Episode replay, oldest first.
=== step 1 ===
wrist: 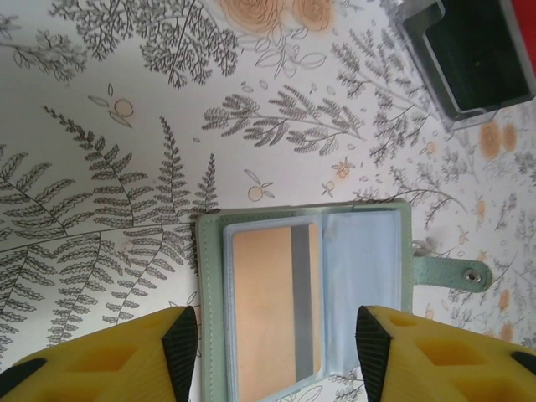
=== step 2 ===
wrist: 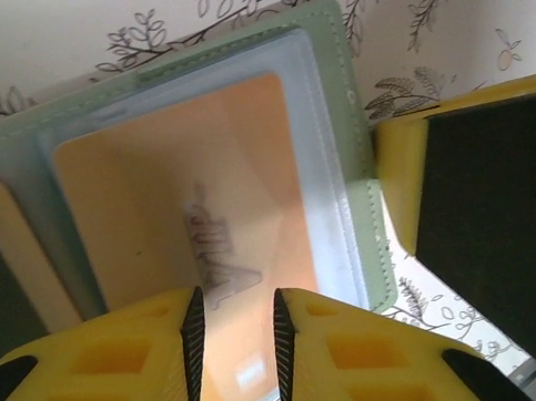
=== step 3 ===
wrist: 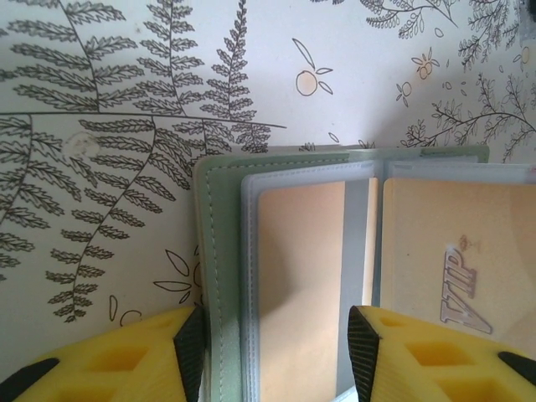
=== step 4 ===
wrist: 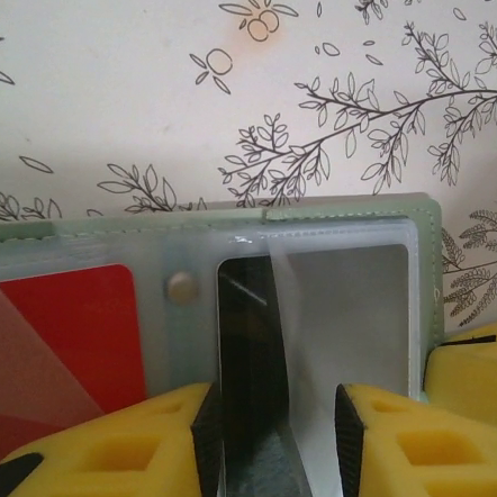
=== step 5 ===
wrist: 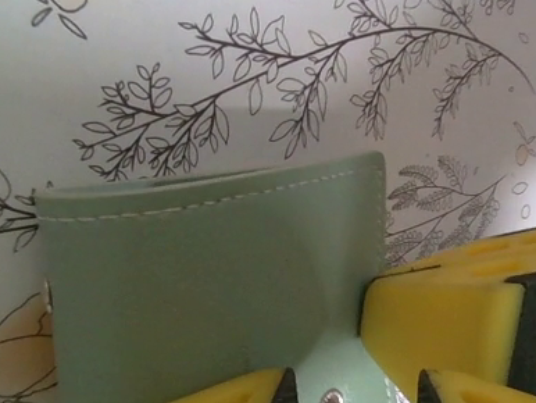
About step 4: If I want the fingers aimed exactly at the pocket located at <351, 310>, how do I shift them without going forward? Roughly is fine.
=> 0.02 m to the right; 0.01 m up
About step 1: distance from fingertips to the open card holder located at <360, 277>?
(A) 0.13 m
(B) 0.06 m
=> (A) 0.13 m
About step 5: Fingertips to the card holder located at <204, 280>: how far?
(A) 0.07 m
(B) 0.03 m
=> (B) 0.03 m
